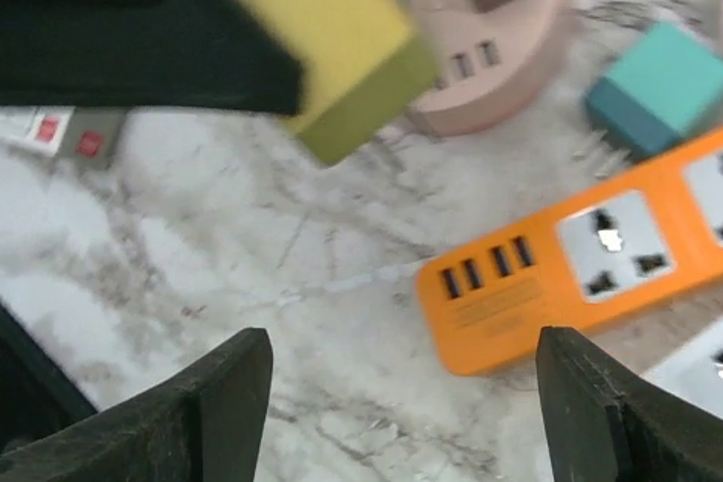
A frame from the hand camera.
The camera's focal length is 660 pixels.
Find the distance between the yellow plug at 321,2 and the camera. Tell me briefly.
That's 14.7 centimetres.
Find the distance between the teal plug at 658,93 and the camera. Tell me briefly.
That's 25.0 centimetres.
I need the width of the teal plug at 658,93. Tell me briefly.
Maybe 4.9 centimetres.
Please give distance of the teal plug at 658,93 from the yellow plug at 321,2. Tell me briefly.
Straight line: 15.1 centimetres.
